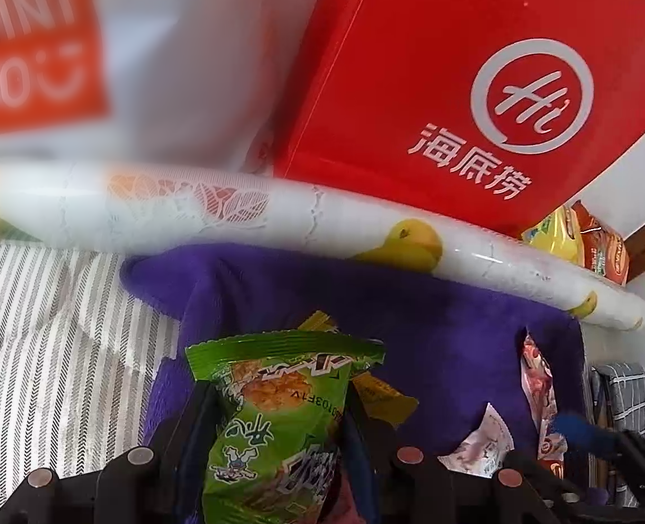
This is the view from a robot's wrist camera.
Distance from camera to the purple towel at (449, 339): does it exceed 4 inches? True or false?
true
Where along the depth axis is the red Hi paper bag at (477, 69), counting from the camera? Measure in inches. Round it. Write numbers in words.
six inches
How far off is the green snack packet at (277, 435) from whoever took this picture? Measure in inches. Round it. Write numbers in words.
three inches
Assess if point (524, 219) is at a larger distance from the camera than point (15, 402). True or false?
true
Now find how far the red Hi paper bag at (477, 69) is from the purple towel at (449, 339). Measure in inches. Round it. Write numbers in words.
seven inches
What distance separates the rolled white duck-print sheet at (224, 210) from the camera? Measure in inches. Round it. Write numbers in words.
six inches
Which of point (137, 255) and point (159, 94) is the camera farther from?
point (137, 255)
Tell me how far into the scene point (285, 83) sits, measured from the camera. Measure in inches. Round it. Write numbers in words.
nine inches
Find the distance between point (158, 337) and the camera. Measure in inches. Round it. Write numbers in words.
seven inches
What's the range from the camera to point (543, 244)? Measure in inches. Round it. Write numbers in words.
twelve inches
